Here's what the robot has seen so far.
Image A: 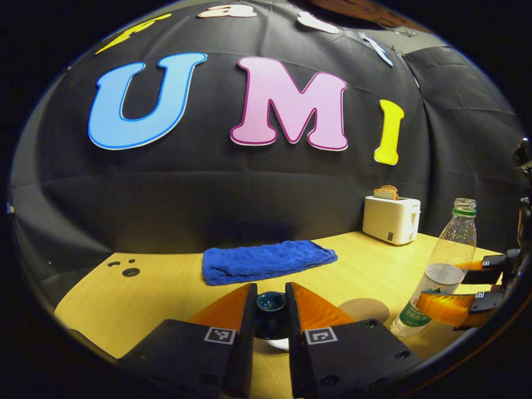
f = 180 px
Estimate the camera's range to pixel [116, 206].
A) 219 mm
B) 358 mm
B) 358 mm
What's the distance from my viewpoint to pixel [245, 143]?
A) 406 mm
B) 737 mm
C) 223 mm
A) 406 mm
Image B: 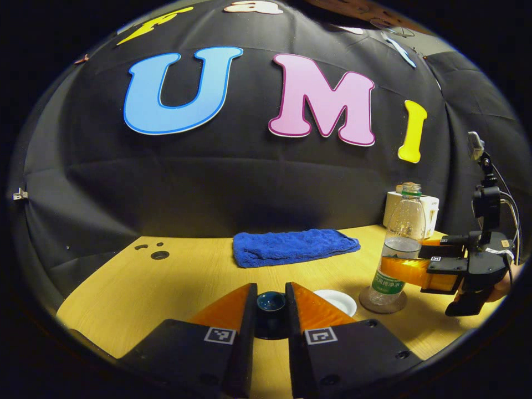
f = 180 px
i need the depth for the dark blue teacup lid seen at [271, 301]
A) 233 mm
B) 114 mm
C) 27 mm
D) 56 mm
B) 114 mm
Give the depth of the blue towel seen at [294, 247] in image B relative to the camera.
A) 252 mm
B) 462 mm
B) 462 mm
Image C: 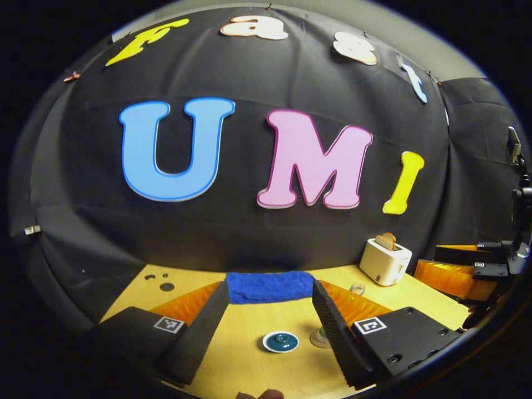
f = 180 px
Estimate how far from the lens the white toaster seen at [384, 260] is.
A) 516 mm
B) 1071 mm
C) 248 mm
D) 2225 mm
A) 516 mm
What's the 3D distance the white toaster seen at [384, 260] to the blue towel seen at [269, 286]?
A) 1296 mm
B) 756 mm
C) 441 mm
C) 441 mm
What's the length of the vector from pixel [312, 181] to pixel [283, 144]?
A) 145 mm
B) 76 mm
A) 145 mm
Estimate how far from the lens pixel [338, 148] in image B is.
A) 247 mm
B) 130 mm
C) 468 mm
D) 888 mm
C) 468 mm
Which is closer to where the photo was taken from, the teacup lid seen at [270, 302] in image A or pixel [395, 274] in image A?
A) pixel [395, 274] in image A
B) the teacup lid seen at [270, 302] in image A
B) the teacup lid seen at [270, 302] in image A
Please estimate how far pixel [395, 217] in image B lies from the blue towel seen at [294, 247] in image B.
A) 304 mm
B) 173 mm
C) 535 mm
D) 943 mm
A) 304 mm
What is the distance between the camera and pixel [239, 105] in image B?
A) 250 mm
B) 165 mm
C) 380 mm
C) 380 mm
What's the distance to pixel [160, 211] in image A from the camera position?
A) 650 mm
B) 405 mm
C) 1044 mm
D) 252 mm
B) 405 mm
